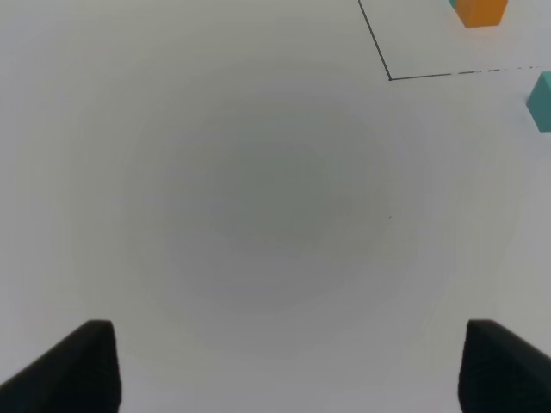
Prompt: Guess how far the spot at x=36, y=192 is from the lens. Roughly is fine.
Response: 44 centimetres

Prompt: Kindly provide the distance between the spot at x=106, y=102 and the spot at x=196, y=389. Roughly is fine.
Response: 30 centimetres

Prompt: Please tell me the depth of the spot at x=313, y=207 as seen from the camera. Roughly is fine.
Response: 43 centimetres

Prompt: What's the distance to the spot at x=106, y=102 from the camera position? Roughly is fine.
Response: 51 centimetres

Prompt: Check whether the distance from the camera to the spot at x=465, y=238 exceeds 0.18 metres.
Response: yes

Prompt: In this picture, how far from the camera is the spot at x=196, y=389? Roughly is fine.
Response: 34 centimetres

